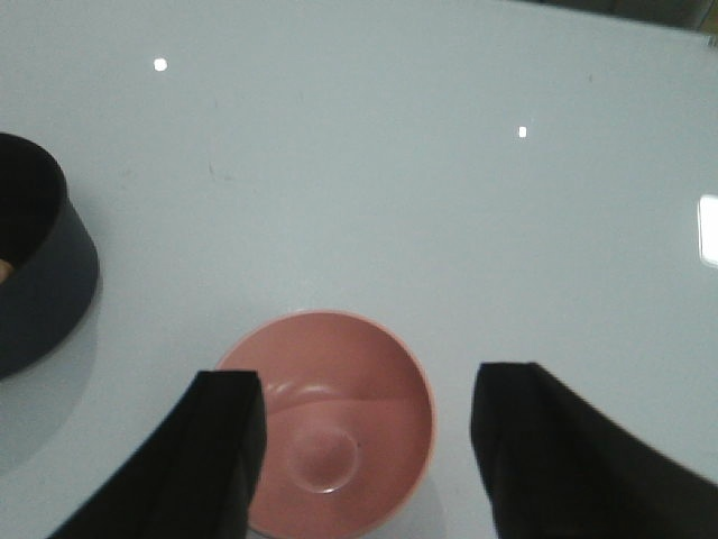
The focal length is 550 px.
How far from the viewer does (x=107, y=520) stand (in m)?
0.067

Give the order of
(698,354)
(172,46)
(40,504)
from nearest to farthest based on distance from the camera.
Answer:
(40,504) < (698,354) < (172,46)

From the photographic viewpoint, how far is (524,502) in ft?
0.253

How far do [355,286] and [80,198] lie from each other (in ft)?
0.876

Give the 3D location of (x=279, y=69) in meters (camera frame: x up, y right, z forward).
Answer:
(0.215, -0.095, 0.629)

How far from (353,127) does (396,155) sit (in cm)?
6.1

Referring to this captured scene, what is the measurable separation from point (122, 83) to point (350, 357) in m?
0.451

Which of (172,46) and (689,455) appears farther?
(172,46)

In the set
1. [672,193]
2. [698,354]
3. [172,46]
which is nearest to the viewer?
[698,354]

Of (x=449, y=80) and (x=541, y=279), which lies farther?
(x=449, y=80)

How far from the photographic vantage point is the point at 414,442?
12.44 inches

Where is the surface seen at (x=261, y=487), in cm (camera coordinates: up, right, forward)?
(-13.1, -5.8, 31.4)

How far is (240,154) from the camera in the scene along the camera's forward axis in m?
0.537

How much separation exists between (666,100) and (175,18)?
58.7 cm

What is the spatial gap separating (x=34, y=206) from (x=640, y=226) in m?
0.507

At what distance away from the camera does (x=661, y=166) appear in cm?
53.3

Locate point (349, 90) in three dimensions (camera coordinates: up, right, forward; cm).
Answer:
(18.3, -1.5, 60.5)

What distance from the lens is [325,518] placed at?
30.4 cm

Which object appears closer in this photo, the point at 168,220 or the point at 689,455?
the point at 689,455

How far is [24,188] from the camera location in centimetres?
42.4

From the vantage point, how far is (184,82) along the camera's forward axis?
0.615 metres

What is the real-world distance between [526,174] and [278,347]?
307 millimetres

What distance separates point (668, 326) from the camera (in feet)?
1.386
